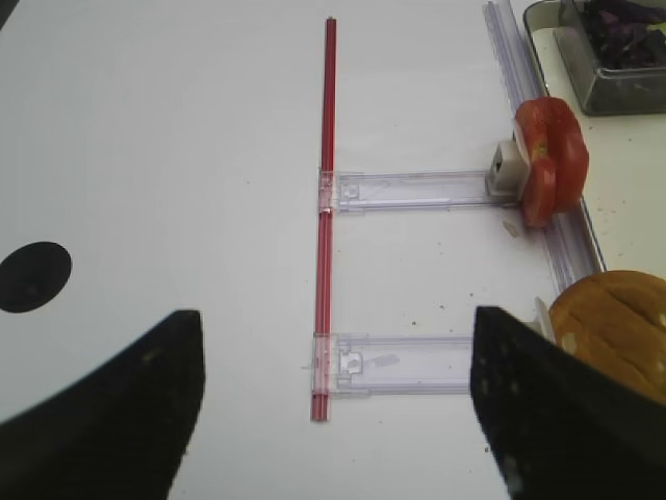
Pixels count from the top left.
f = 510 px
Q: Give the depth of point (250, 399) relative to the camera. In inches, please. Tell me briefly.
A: Around 11.9 inches.
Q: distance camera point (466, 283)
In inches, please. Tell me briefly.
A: Its depth is about 13.1 inches.
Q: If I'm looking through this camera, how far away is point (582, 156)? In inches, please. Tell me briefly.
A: It's about 11.9 inches away.
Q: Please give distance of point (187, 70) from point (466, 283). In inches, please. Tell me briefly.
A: Roughly 11.9 inches in a straight line.
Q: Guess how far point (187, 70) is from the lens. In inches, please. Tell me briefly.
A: Point (187, 70) sits about 17.8 inches away.
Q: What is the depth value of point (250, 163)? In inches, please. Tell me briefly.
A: 15.5 inches, roughly.
